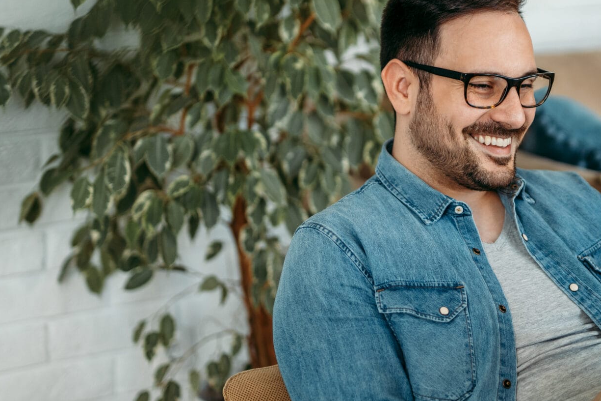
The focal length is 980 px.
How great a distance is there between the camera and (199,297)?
76.2 inches

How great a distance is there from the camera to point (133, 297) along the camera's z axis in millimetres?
1897

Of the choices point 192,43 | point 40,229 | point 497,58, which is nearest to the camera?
point 497,58

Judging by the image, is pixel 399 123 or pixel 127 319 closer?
pixel 399 123

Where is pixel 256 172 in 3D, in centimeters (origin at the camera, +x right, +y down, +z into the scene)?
(-7, -4, 153)

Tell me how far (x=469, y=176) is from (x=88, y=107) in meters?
0.70

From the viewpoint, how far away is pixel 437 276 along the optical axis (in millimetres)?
1037

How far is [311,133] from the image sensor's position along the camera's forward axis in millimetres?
1547

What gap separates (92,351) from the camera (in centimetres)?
189

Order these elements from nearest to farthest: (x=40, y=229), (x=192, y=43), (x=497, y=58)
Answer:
(x=497, y=58) < (x=192, y=43) < (x=40, y=229)

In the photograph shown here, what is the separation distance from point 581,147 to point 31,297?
1.02 m

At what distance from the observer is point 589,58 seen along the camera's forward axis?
6.45 feet

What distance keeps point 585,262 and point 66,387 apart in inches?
43.4

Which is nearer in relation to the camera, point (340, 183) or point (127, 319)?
point (340, 183)

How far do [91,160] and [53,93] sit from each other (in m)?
0.20

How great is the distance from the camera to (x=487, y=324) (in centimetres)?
103

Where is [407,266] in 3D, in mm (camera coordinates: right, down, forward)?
(113, 69, 1034)

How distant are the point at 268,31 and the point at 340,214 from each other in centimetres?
62

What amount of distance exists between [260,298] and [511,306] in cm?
58

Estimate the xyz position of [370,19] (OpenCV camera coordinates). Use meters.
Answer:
(0.11, -0.29, 1.55)

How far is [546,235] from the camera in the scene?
1.15 metres

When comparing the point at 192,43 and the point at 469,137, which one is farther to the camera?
the point at 192,43

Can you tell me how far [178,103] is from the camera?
156 centimetres
